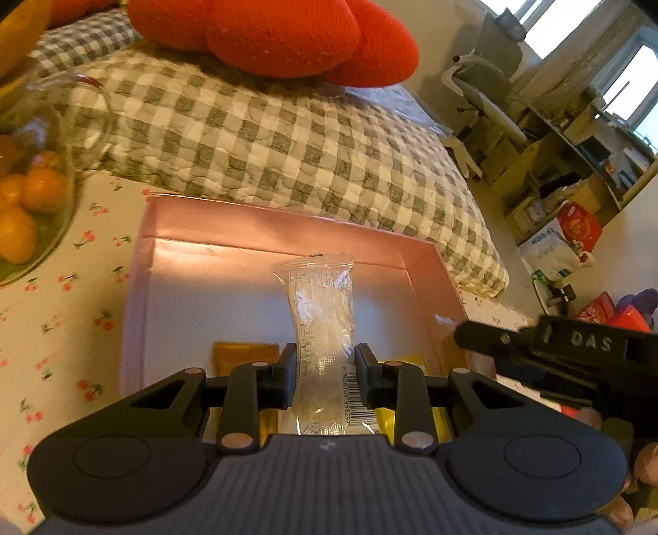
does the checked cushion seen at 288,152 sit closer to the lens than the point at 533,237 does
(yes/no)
Yes
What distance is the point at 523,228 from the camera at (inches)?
Maybe 62.6 in.
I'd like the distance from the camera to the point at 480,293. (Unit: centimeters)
It's 38.9 cm away.
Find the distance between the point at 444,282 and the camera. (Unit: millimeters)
The depth is 272 mm.
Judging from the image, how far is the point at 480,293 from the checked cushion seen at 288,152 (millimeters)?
roughly 314 mm
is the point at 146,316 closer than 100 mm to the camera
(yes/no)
No
